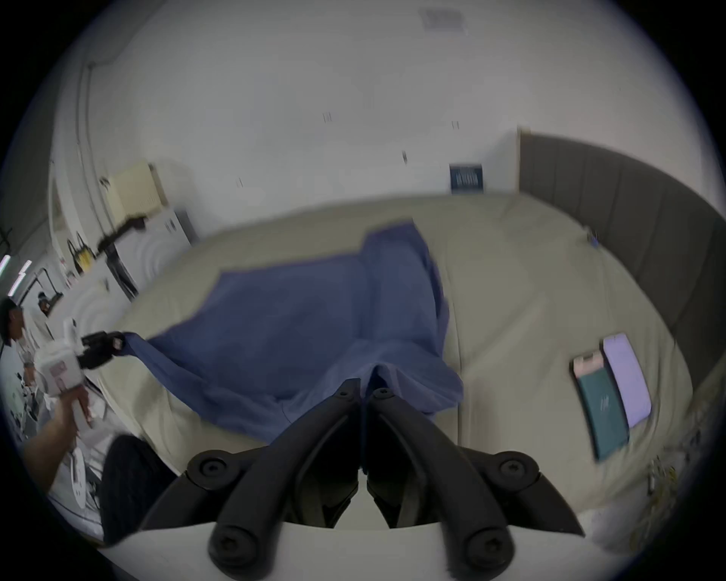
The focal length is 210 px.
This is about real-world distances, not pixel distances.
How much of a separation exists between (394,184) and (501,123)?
0.67 metres

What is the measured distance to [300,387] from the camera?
0.27 metres

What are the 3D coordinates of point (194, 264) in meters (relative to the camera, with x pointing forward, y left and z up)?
(0.806, 0.798, 0.125)

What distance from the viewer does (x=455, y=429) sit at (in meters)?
0.20

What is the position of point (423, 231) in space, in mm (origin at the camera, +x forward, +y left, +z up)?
(575, -170, 168)

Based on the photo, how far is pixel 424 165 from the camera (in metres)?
0.93

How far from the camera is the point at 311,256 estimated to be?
1.896 ft

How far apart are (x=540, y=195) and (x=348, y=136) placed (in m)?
0.92

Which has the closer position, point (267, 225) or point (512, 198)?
point (512, 198)

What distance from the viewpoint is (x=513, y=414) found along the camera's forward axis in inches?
7.52

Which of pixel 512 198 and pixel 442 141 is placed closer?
pixel 512 198

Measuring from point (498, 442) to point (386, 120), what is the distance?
117.3 cm

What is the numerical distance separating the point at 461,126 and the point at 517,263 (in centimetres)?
83.8

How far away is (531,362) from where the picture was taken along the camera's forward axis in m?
0.23

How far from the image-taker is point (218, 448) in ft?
0.68

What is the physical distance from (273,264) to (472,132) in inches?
42.25

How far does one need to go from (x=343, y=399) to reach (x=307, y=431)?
0.03 m

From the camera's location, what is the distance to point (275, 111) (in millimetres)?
799

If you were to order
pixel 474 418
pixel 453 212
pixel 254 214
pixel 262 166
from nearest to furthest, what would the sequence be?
pixel 474 418 < pixel 453 212 < pixel 262 166 < pixel 254 214

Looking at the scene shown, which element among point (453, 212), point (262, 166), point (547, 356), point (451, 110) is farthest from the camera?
point (262, 166)

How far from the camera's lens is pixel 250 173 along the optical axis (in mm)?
1034

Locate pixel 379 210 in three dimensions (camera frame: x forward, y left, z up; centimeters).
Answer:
(79.4, -6.5, 31.3)

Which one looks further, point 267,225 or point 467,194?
point 267,225
